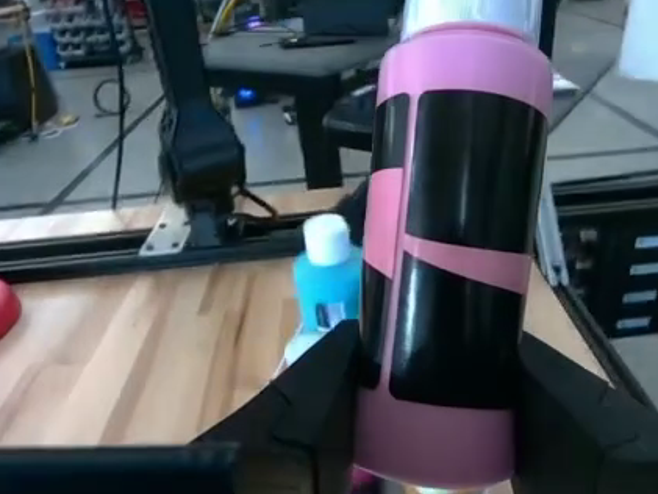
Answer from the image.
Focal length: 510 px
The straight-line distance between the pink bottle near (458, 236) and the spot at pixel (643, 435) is 3.8 centimetres.
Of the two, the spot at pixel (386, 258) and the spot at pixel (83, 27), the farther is the spot at pixel (83, 27).
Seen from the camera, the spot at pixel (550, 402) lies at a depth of 6.9 centimetres.
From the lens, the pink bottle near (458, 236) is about 8.1 centimetres away.
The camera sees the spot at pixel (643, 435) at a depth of 5.7 centimetres.
